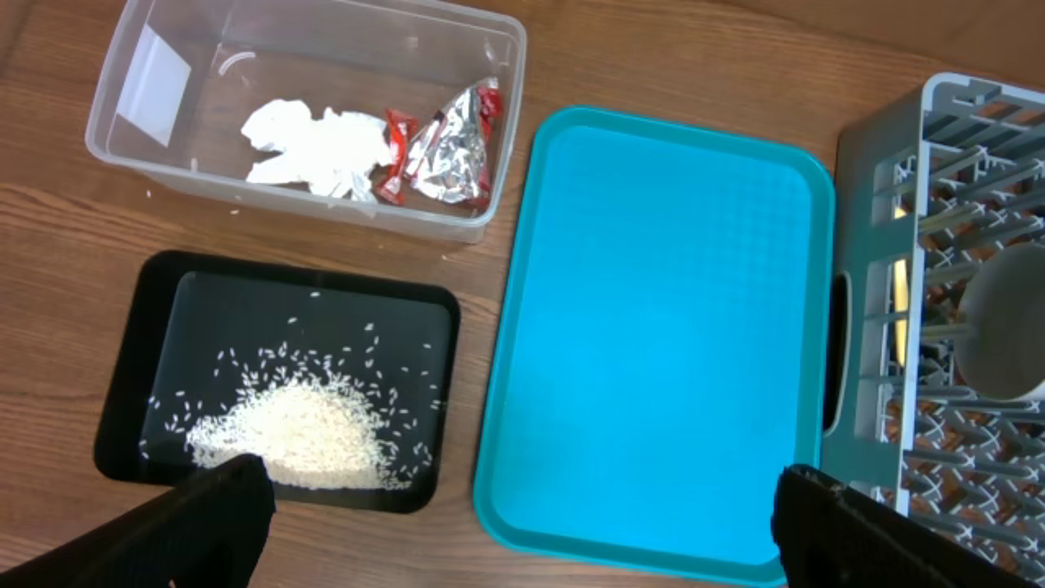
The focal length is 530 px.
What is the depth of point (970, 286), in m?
0.444
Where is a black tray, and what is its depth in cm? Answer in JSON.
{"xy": [216, 304], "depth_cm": 47.5}
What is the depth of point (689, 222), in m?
0.523
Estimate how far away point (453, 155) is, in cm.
48.9
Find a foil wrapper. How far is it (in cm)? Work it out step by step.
Location: (448, 173)
Endpoints: (444, 201), (458, 95)
Apparent size = √((458 − 444)² + (201 − 95)²) = 107 px
Physical size ≈ 9.6 cm
Depth = focal length × physical size ÷ apparent size = 530 × 9.6 ÷ 107 = 47.6 cm
